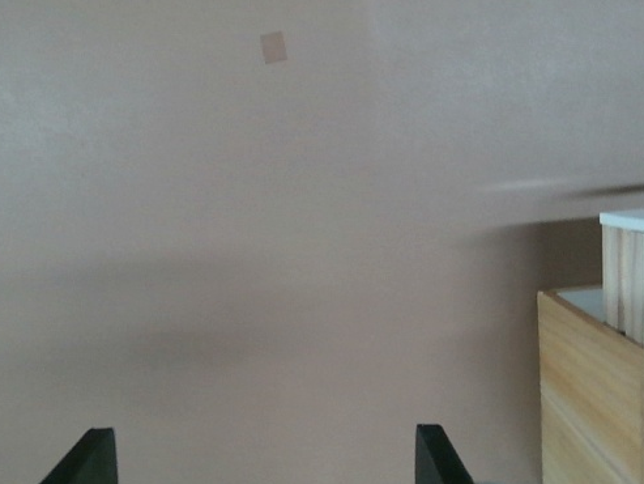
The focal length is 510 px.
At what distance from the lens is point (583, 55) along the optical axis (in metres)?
0.524

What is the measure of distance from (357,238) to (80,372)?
0.365 metres

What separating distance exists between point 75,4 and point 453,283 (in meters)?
0.504

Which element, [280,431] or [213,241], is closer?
[213,241]

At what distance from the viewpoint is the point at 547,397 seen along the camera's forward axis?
561 mm

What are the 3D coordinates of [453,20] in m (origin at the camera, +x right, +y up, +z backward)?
(0.134, 0.226, -0.520)

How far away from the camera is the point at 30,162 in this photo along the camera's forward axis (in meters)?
0.549

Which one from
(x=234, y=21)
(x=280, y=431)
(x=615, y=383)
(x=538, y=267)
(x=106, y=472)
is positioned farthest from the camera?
(x=280, y=431)

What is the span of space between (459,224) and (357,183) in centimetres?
11.9

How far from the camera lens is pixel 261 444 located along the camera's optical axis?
1.975ft

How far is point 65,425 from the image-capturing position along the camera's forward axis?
601 mm

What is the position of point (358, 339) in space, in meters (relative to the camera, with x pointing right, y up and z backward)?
(0.041, -0.111, -0.578)

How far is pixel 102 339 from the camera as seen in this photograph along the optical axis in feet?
1.911

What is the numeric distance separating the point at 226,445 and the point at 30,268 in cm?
31.0

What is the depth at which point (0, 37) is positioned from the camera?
0.527 m

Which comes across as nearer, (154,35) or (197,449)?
(154,35)

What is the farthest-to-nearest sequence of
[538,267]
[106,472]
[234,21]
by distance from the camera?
[538,267] → [234,21] → [106,472]

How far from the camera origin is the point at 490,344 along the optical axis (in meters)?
0.577

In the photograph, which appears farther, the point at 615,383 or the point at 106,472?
the point at 615,383

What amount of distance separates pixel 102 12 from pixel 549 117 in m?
0.481

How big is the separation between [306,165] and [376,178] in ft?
0.253

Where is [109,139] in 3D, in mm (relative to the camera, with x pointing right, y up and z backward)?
(-234, 112, -544)

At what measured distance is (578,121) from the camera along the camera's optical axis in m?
0.535
